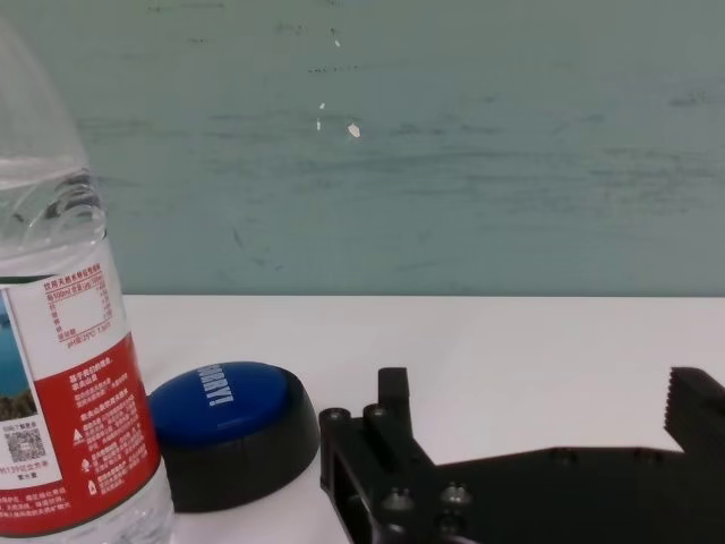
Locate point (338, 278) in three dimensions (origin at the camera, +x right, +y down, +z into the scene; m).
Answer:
(-0.027, -0.002, 0.525)

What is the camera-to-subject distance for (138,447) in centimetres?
24.4

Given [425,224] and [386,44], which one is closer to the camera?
[386,44]

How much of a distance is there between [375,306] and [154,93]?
228mm

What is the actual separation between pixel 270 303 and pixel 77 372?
0.310 metres

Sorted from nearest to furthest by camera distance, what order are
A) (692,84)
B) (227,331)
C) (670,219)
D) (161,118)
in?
(692,84)
(670,219)
(227,331)
(161,118)

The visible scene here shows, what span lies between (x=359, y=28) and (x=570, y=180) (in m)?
0.172

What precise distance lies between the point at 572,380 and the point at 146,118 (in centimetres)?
36.2

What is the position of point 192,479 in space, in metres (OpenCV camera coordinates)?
(-0.075, 0.082, 0.286)

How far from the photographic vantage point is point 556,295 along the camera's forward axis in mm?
486

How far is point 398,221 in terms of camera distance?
49.6 centimetres

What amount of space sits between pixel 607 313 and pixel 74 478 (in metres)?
0.337

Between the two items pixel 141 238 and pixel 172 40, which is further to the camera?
pixel 141 238

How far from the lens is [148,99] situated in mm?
515

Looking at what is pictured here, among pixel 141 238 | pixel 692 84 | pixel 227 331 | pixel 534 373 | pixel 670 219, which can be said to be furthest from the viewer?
pixel 141 238

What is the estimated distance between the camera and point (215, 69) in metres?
0.493

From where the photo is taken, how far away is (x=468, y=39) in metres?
0.440

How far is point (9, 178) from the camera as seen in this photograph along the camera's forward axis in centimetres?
20.0

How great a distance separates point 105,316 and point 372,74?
0.969 feet

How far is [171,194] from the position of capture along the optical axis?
0.539 m

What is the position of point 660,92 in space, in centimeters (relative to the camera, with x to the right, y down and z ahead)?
(17.6, -11.5, 42.2)

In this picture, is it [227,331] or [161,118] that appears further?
[161,118]

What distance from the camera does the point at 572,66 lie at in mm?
430
